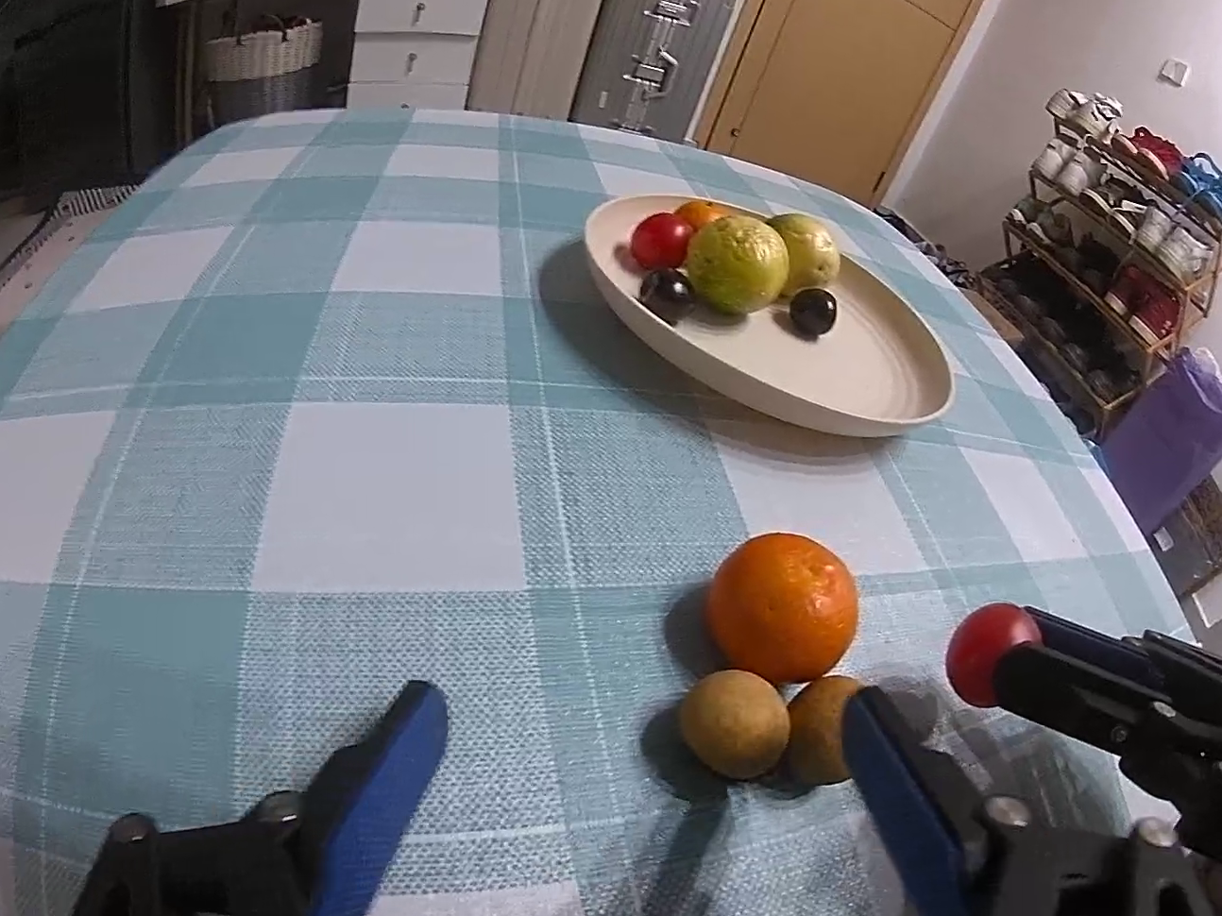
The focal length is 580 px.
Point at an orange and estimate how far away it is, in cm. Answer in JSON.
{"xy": [782, 602], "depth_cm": 13.9}
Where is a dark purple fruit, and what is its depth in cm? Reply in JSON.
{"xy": [667, 291], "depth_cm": 23.3}
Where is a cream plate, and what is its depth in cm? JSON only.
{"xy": [876, 376], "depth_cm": 27.9}
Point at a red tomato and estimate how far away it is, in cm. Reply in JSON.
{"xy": [997, 627], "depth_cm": 13.7}
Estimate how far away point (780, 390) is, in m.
0.20
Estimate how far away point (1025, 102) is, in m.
1.39
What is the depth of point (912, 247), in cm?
51.0
